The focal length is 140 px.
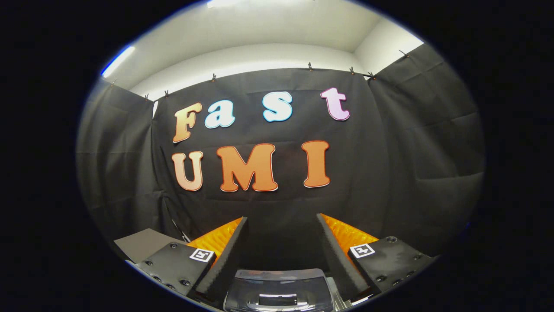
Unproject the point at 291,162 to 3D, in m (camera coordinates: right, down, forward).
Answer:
(0.065, 0.027, 0.830)

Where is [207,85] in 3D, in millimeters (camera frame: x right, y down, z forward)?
(-598, -678, 854)

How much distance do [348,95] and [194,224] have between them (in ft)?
5.598

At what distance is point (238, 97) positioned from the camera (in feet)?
2.799

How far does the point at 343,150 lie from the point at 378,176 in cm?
37.2

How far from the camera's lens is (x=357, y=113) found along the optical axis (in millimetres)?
865

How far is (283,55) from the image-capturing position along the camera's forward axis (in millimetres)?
943

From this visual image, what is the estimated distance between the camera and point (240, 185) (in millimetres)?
816

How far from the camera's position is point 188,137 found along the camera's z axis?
81.8cm

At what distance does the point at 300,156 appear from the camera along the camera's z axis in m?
0.832

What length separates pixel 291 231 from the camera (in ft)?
2.655

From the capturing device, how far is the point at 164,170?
2.602 feet

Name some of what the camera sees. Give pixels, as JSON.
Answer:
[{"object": "white ceiling", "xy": [268, 30]}, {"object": "washing machine", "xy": [279, 290]}]

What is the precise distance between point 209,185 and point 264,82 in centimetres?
90.6

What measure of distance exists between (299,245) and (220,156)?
892 mm
